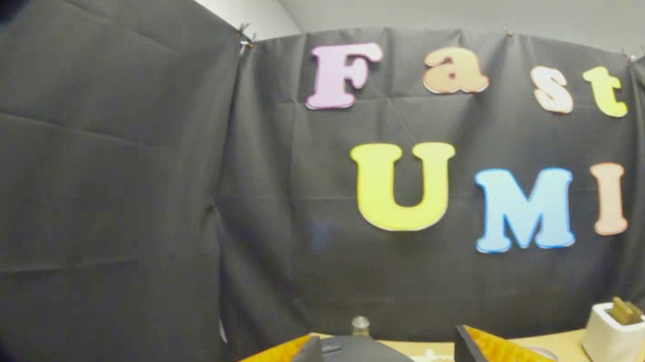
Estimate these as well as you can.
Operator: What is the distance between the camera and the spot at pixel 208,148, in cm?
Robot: 110.3 centimeters
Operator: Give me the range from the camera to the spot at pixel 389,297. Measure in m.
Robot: 0.918 meters
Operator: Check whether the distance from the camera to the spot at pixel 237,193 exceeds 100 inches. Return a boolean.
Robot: false
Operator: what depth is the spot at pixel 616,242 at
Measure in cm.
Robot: 62.3 centimeters
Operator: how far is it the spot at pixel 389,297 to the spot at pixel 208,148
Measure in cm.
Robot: 93.7 centimeters
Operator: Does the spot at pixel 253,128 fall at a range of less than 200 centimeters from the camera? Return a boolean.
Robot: true
